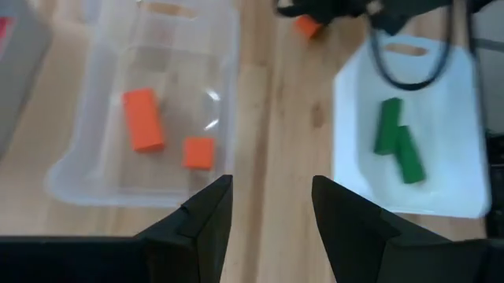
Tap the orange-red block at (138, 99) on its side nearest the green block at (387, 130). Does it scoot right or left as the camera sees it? left
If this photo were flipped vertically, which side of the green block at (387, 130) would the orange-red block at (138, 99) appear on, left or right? left
